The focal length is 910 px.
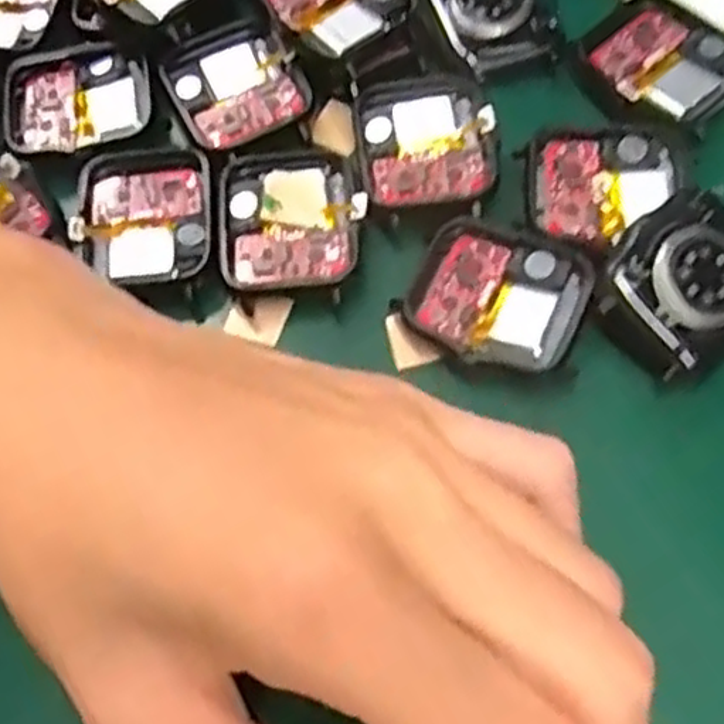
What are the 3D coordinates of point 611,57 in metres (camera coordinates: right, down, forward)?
(0.071, -0.087, 0.261)

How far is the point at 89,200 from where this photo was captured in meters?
0.250

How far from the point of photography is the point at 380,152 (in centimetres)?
25.2

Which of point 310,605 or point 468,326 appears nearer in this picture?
point 310,605

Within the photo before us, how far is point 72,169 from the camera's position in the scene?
25.4cm

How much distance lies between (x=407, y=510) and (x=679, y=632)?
10.8 cm

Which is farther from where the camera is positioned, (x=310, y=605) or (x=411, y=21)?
(x=411, y=21)

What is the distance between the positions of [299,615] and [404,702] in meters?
0.021

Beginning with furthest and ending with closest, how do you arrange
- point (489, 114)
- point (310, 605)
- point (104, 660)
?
point (489, 114), point (104, 660), point (310, 605)

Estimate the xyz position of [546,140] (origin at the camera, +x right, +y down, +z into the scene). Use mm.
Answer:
(50, -60, 246)

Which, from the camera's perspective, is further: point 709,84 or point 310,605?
point 709,84

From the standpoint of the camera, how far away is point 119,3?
263 millimetres

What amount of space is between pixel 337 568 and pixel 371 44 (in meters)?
0.172

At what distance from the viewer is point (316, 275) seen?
236mm

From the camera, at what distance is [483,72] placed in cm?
26.5

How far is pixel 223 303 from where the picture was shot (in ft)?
0.775

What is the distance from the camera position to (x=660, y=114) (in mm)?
249

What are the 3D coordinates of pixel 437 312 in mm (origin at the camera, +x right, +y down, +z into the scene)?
(19, -12, 228)

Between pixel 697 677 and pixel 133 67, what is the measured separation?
22.6cm

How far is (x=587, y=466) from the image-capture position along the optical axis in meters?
0.222

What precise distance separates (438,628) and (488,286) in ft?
0.362

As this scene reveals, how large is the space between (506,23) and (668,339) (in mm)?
109

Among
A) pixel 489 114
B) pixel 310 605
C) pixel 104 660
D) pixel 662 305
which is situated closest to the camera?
pixel 310 605
